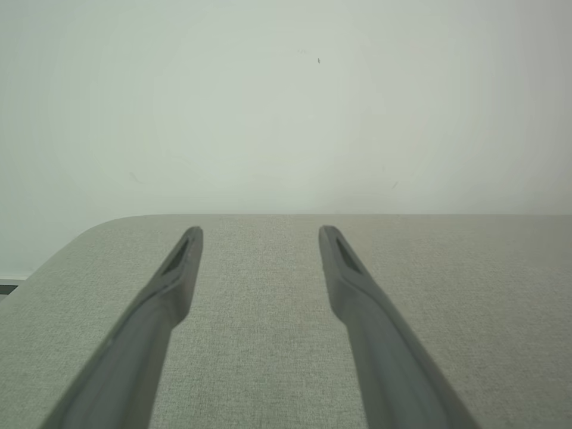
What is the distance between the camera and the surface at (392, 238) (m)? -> 0.426
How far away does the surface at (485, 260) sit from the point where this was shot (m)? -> 0.379
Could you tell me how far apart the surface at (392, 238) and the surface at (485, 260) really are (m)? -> 0.110
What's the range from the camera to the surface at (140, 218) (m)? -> 0.509
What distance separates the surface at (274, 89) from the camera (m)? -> 0.562
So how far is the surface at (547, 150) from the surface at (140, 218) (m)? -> 0.840
